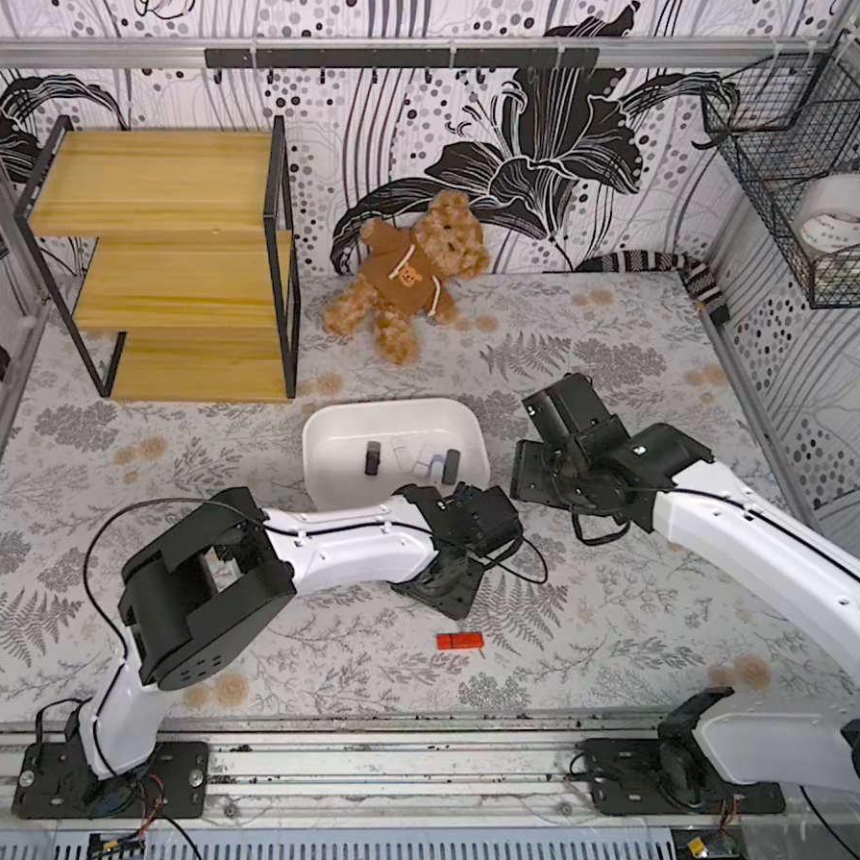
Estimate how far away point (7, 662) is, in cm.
84.1
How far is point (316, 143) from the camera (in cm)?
107.3
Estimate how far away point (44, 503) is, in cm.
97.2
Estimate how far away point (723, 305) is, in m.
1.23
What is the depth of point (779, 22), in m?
0.93
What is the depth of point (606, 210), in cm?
118.1
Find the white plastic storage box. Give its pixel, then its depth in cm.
(356, 448), 102.0 cm
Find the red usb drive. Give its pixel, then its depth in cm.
(474, 640), 84.4 cm
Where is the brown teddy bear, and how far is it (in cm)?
(408, 271), 112.0 cm
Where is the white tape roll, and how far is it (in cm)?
(834, 208), 75.1 cm
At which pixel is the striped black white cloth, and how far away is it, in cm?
(699, 276), 123.3 cm
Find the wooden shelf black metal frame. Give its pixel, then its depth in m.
(176, 274), 1.015 m
